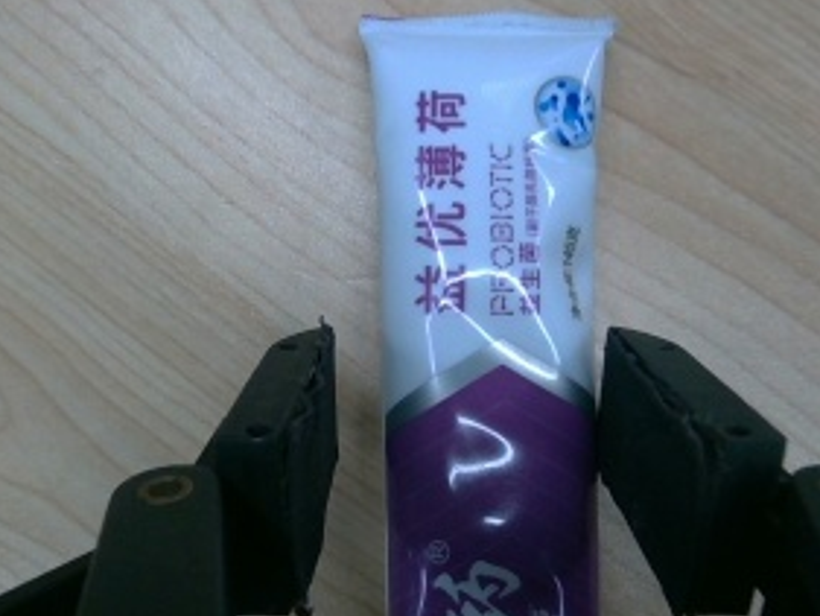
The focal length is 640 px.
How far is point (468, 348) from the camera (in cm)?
10.0
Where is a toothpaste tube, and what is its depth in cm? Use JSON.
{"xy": [488, 80], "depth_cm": 10.7}
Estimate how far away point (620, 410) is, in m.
0.087
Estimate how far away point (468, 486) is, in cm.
8.2
